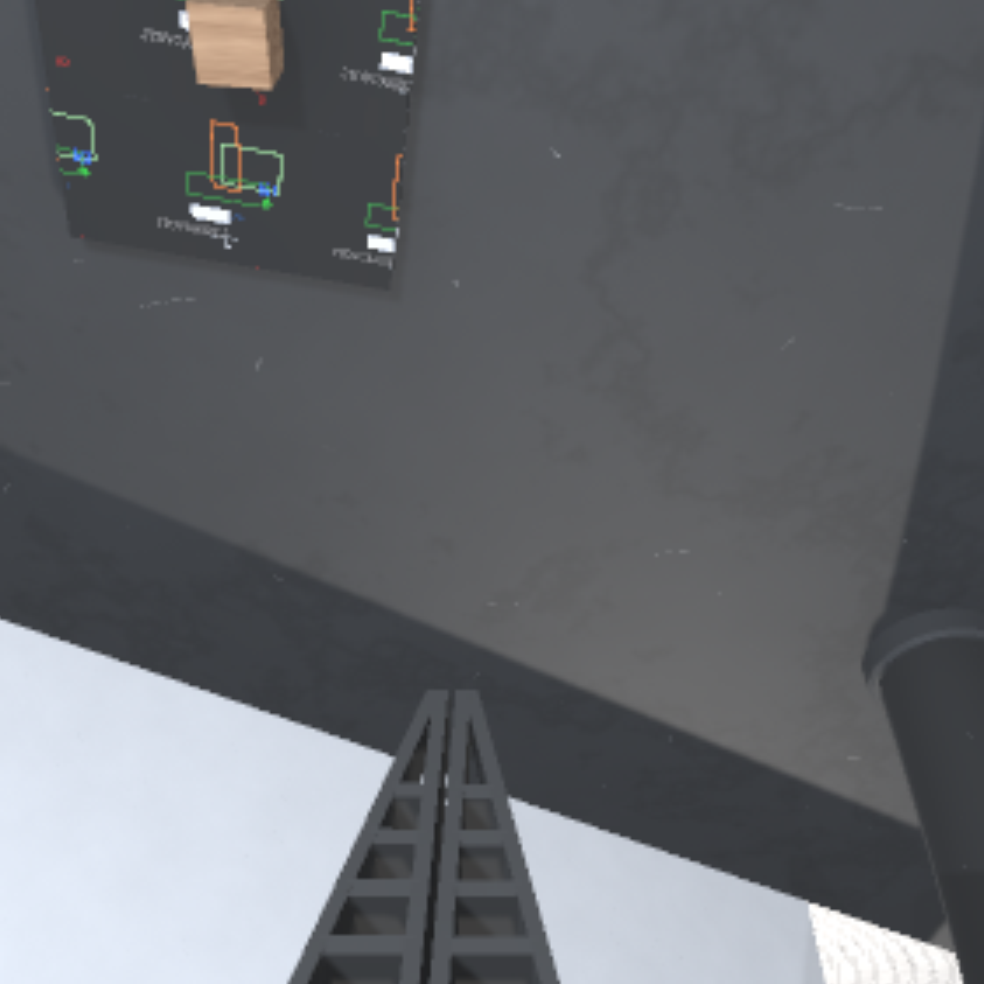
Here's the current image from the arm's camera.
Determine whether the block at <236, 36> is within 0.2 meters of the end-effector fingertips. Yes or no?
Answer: no
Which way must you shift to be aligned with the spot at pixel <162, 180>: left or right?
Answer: left
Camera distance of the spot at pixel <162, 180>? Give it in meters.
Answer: approximately 0.402 meters
